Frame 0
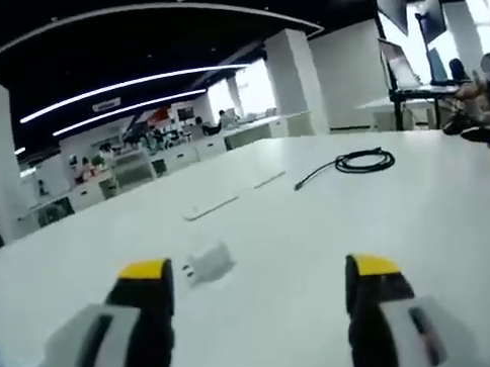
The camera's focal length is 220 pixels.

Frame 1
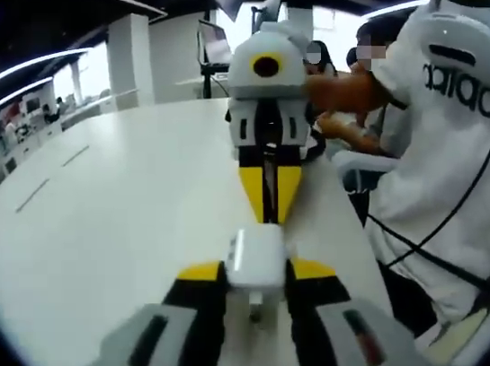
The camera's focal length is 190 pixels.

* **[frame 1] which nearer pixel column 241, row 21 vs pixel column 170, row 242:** pixel column 170, row 242
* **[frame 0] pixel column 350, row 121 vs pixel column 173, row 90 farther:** pixel column 173, row 90
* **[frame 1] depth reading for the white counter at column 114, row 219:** 7.1 inches
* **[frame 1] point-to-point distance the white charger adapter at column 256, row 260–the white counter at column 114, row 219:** 6.9 inches
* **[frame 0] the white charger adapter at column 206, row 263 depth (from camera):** 9.9 inches
